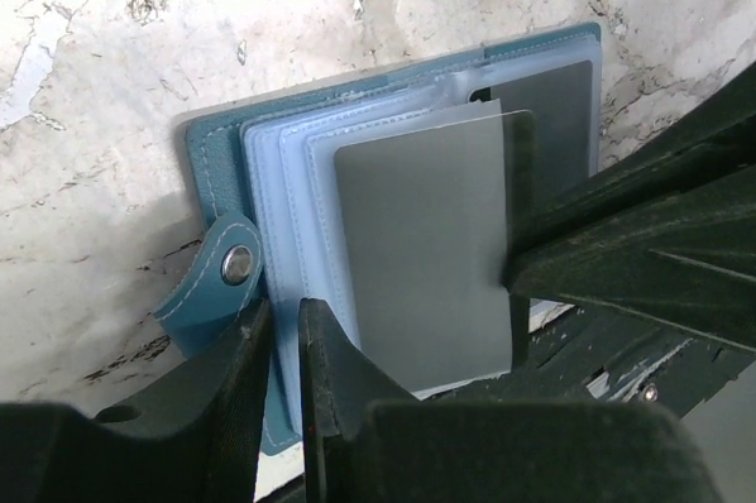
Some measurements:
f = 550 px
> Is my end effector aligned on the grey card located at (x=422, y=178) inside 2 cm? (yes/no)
no
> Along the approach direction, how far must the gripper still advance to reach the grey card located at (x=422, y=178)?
1.0 in
